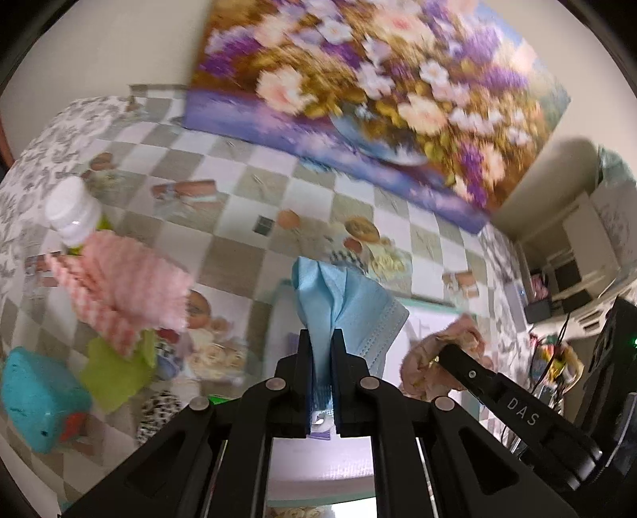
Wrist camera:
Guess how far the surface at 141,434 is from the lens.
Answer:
14.2 centimetres.
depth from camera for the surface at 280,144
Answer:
I'd estimate 33.9 centimetres.
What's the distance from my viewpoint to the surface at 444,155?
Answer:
It's about 32.4 centimetres away.
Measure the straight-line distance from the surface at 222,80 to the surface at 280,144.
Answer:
It's about 14.4 centimetres.
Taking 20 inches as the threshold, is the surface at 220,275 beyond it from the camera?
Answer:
No.
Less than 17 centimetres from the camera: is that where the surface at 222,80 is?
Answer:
No.
